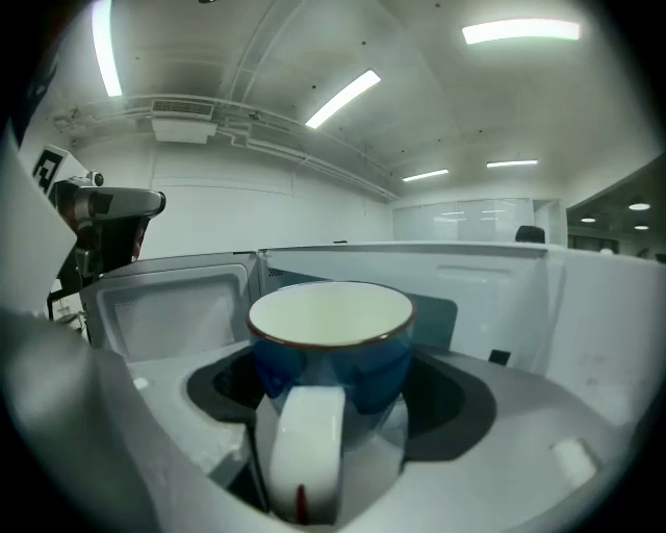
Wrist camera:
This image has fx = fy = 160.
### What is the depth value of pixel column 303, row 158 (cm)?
About 279.2 centimetres.

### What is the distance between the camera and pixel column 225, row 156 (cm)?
About 225.6 centimetres.

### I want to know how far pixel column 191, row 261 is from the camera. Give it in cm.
About 21.5 centimetres.

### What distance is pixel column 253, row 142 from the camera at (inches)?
About 81.0 inches.

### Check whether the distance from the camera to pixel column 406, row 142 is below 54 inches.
No.

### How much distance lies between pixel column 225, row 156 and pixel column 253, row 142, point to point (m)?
About 0.726 metres.

